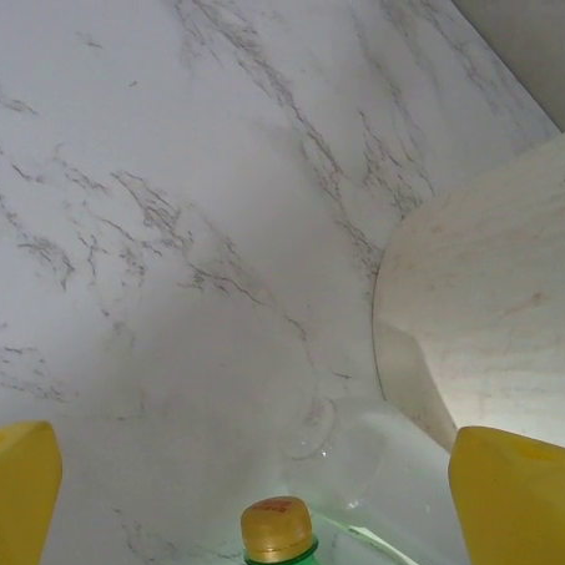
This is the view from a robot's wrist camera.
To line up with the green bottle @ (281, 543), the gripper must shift right.
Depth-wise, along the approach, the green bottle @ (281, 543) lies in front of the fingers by 5.5 cm.
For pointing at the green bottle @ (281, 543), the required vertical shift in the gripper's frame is down.
